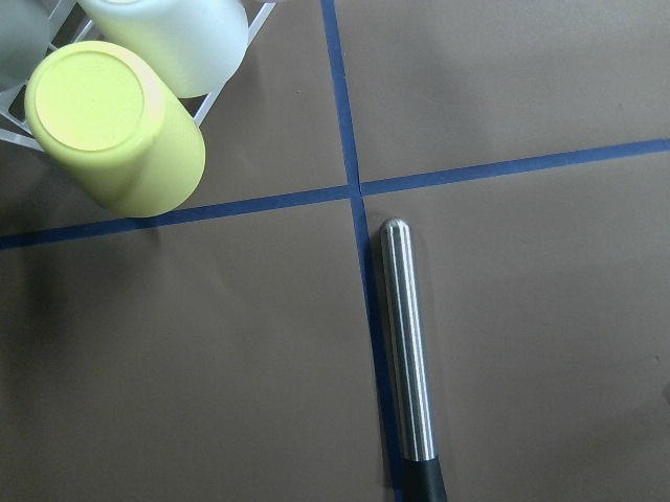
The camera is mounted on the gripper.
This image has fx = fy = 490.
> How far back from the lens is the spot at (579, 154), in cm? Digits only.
36.1
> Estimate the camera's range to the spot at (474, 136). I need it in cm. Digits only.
36.1
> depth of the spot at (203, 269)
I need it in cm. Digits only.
36.2
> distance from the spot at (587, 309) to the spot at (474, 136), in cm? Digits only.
15.4
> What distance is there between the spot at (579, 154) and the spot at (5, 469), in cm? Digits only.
48.9
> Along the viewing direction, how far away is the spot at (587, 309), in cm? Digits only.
36.3
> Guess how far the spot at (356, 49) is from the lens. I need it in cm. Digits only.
35.9
